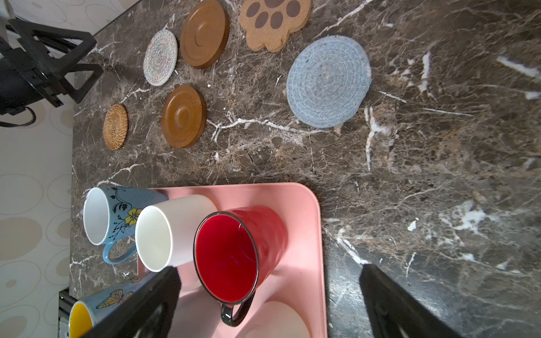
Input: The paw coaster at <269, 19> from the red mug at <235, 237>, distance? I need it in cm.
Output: The straight-line distance between the paw coaster at <269, 19> and the red mug at <235, 237> is 30.2 centimetres.
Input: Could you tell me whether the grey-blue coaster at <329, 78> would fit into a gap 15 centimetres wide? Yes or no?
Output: Yes
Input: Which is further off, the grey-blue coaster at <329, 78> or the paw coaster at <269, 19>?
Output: Between the grey-blue coaster at <329, 78> and the paw coaster at <269, 19>, the object deeper in the scene is the paw coaster.
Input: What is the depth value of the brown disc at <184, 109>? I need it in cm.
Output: In this image, the depth of the brown disc at <184, 109> is roughly 35.4 centimetres.
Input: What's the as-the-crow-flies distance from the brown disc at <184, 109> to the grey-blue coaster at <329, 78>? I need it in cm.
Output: The real-world distance between the brown disc at <184, 109> and the grey-blue coaster at <329, 78> is approximately 26.1 centimetres.
